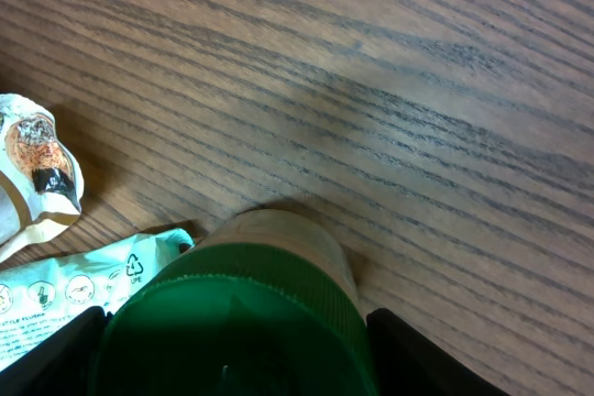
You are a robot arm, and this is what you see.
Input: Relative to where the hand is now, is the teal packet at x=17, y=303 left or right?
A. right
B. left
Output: B
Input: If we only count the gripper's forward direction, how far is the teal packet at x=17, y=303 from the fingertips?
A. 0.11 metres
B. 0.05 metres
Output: B
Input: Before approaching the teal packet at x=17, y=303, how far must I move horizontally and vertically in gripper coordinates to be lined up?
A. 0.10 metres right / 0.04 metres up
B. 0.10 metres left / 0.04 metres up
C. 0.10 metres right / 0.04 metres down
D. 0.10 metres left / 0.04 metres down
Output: D
